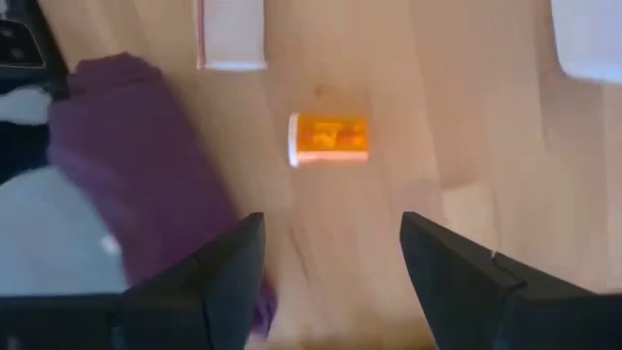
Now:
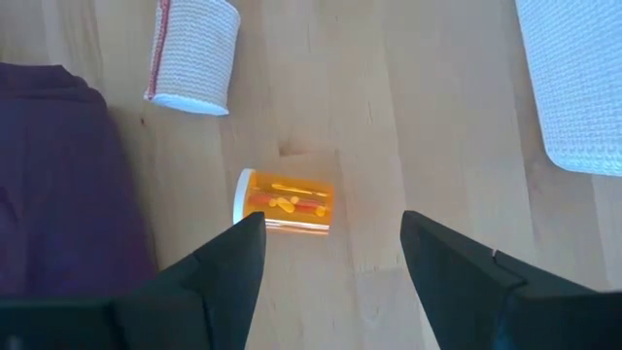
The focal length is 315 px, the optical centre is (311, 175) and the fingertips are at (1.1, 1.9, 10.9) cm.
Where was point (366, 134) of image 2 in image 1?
[391, 67]
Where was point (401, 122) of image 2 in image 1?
[423, 51]
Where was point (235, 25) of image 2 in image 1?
out of view
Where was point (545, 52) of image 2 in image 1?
out of view
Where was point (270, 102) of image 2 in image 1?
[302, 50]
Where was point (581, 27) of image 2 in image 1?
out of view
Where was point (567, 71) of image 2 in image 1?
out of view
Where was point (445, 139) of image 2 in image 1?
[463, 63]
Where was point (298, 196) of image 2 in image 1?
[337, 131]
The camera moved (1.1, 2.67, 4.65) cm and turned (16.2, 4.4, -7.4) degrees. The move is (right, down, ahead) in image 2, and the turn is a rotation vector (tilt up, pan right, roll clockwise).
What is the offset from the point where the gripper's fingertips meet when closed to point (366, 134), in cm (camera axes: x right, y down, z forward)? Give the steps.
In image 1: (391, 67)
Lens distortion: small
With the camera's turn undone = (391, 67) rotated by (-16.2, -4.4, 7.4) degrees = (369, 170)
Shift in y = 170 − 134 = 36 px
Pixels from centre = 170 − 175 = -5 px
Depth = (focal length × move down − pixels from centre × move ahead) / shift = (315 × 2.67 − (-5) × 4.65) / 36 = (841.05 − (-23.25)) / 36 = 864.3 / 36 = 24.0 cm
Right of the camera = (x − centre x) × depth / focal length = (366 − 311) × 24.0 / 315 = 4.2 cm
Down from the camera = (y − centre y) × depth / focal length = (134 − 175) × 24.0 / 315 = -3.1 cm
From the fingertips = (right, down, depth) − fingertips = (4.2, -3.1, 24.0) − (1.1, 1.9, 10.9) = (3.1, -5.0, 13.1) cm
Would closing now pinch that exact spot? no
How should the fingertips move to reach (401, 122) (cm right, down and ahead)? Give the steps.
In image 1: (423, 51)
Lens distortion: small
With the camera's turn undone = (423, 51) rotated by (-16.2, -4.4, 7.4) degrees = (399, 160)
Shift in y = 160 − 122 = 38 px
Pixels from centre = 160 − 175 = -15 px
Depth = (focal length × move down − pixels from centre × move ahead) / shift = (315 × 2.67 − (-15) × 4.65) / 38 = (841.05 − (-69.75)) / 38 = 910.8 / 38 = 24.0 cm
Right of the camera = (x − centre x) × depth / focal length = (401 − 311) × 24.0 / 315 = 6.9 cm
Down from the camera = (y − centre y) × depth / focal length = (122 − 175) × 24.0 / 315 = -4.0 cm
From the fingertips = (right, down, depth) − fingertips = (6.9, -4.0, 24.0) − (1.1, 1.9, 10.9) = (5.8, -5.9, 13.1) cm
Would closing now pinch that exact spot? no
